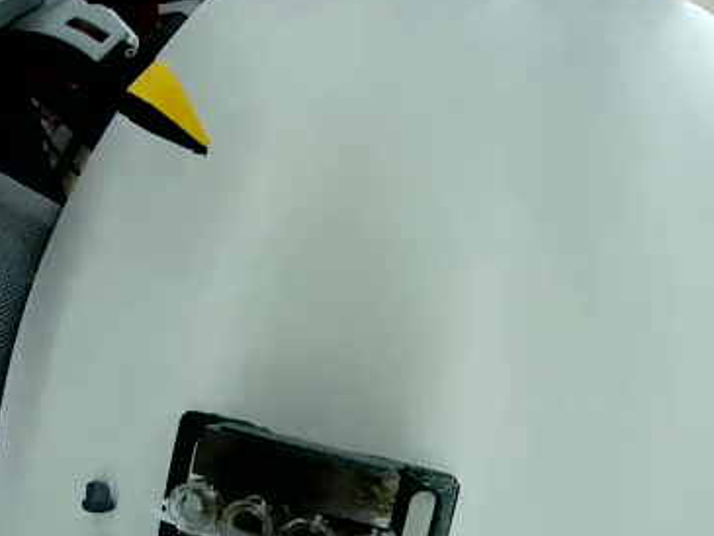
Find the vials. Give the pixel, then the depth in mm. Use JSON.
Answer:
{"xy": [243, 521], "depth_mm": 123}

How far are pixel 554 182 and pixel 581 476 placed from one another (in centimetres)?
16.8

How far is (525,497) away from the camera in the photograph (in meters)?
0.163

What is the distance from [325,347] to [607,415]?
5.89 inches

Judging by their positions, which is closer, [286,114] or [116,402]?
[116,402]

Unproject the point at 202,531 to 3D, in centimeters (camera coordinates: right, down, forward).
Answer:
(-5.8, 9.3, 12.1)

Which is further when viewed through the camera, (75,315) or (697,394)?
(75,315)

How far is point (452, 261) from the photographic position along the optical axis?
212mm

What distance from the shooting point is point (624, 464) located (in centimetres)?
16.4

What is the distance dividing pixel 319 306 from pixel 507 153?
0.148m

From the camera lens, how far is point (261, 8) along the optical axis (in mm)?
329

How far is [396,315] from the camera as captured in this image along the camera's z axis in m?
0.202

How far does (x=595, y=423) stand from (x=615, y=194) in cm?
14.4

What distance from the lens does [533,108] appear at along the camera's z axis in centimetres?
25.7

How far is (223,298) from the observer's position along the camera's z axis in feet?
0.695

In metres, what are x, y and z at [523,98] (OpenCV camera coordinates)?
(0.114, -0.125, 0.261)

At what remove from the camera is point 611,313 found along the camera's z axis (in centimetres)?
19.6
